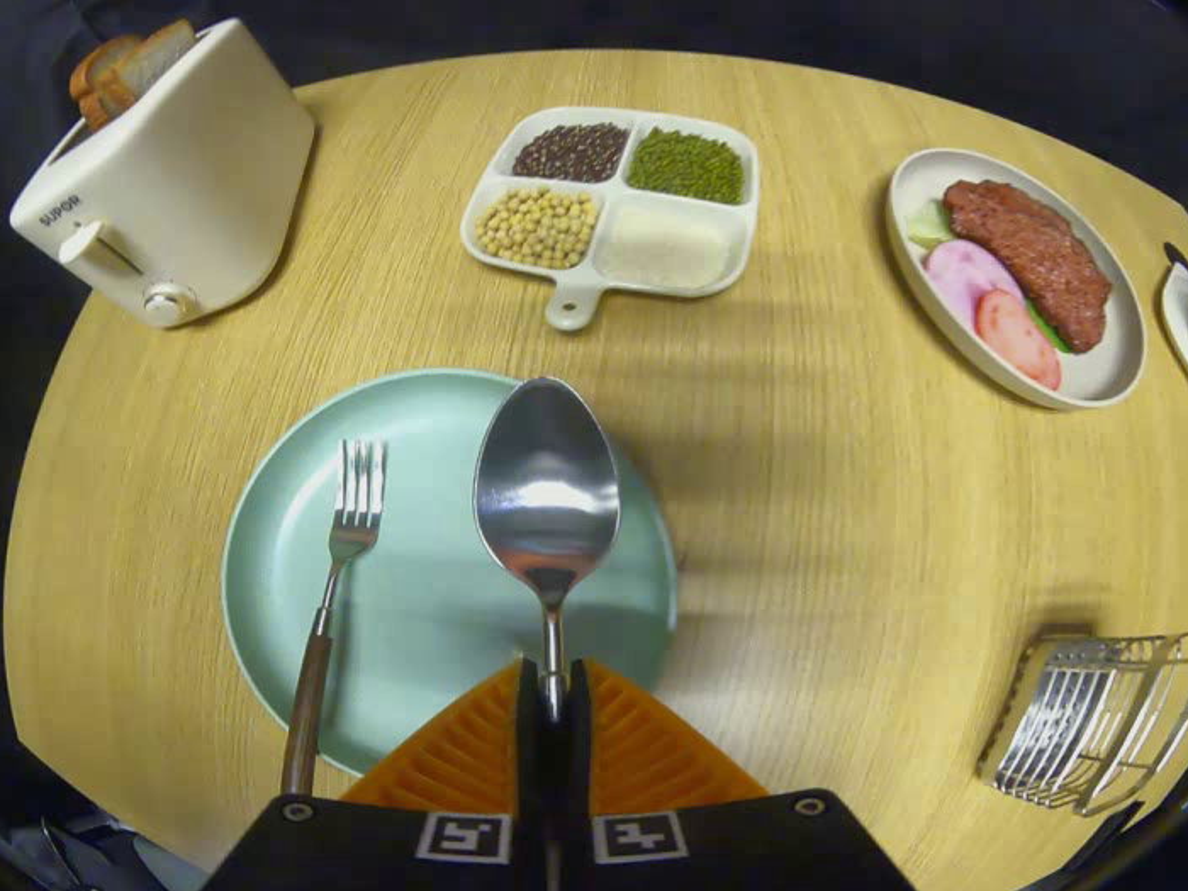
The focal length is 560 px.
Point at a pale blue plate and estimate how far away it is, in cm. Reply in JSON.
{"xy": [431, 625], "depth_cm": 23.6}
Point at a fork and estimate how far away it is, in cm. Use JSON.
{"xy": [357, 515], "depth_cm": 25.5}
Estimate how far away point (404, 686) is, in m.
0.227
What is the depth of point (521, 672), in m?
0.131
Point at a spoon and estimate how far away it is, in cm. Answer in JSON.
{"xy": [545, 472], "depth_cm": 16.4}
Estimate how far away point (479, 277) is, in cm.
30.7
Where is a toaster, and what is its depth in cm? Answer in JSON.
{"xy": [153, 204], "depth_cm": 21.5}
